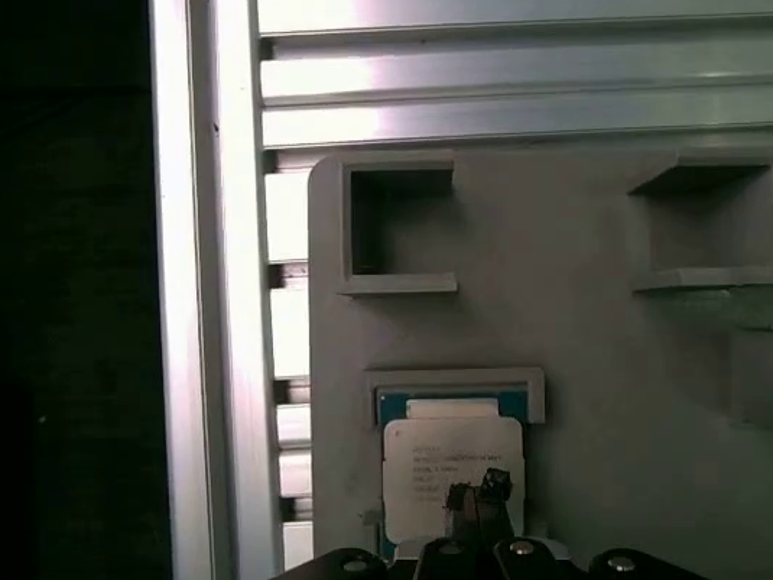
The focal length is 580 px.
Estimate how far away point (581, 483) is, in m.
0.191
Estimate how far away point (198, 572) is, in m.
0.192
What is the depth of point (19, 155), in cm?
102.3
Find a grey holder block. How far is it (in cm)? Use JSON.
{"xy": [715, 217], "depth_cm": 18.6}
